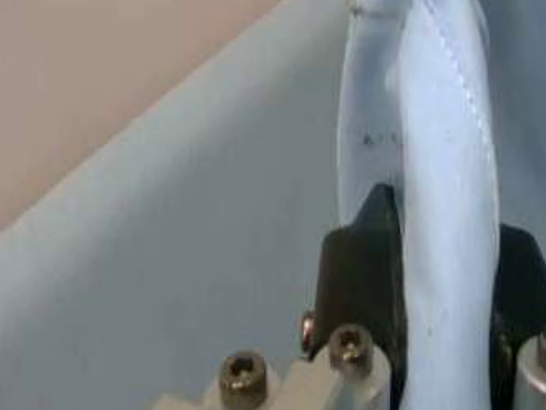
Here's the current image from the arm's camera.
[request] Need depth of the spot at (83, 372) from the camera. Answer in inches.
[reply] 21.5
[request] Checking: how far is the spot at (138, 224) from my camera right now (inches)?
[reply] 22.8
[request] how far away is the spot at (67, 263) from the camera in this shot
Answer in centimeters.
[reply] 54.6
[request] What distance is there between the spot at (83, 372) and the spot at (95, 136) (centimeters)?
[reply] 22.3
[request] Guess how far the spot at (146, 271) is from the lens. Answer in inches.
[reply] 22.9
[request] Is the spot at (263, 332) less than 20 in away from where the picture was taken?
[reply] No.
